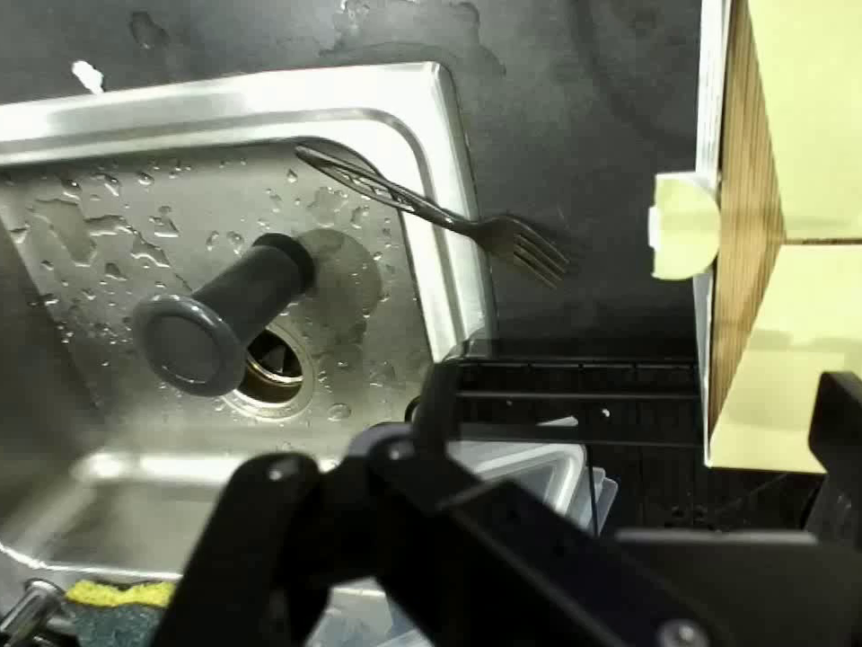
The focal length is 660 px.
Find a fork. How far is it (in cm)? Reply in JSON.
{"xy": [503, 234], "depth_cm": 34.4}
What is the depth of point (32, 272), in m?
0.59
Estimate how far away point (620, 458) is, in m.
0.36
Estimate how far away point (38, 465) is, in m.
0.62
